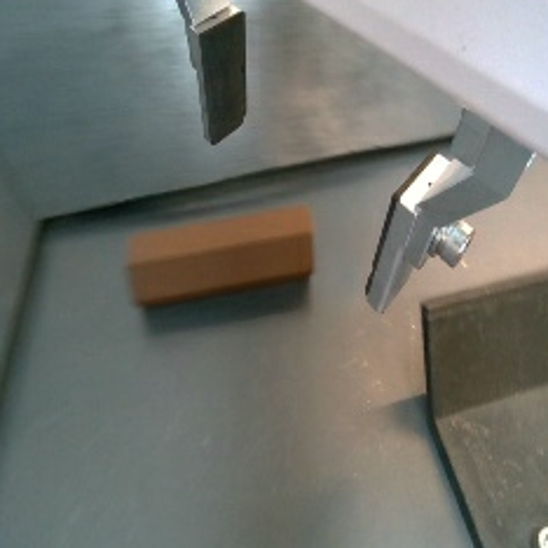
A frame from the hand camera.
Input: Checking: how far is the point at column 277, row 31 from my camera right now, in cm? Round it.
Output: About 25 cm from the camera.
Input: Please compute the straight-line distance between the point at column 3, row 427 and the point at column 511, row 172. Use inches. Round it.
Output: It comes to 9 in.
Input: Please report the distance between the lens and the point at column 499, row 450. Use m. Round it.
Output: Around 0.16 m.
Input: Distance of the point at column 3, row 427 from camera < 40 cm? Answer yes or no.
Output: Yes.
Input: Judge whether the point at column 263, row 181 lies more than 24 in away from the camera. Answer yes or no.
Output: No.
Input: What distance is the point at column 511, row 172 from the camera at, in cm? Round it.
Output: The camera is 8 cm from the point at column 511, row 172.
